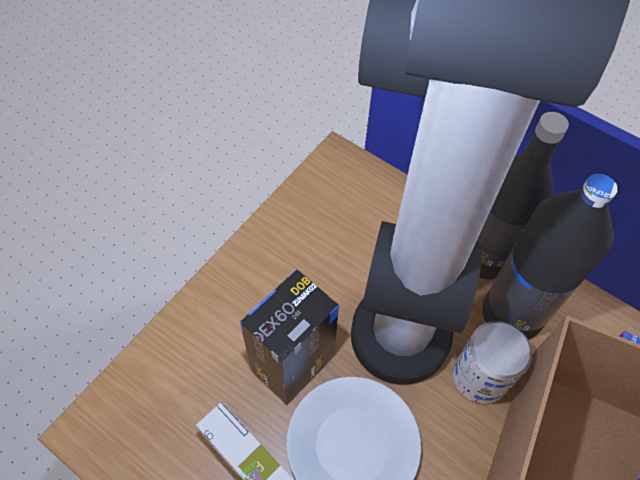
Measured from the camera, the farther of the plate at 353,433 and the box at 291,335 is the plate.
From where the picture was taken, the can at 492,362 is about 74.2 cm away.
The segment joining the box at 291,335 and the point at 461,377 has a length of 25.2 cm.
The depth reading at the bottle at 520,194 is 74.9 cm.
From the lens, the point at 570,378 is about 81.7 cm away.
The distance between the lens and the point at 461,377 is 80.5 cm.
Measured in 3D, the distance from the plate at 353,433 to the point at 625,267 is 56.8 cm.
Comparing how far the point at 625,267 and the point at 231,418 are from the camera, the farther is the point at 625,267.
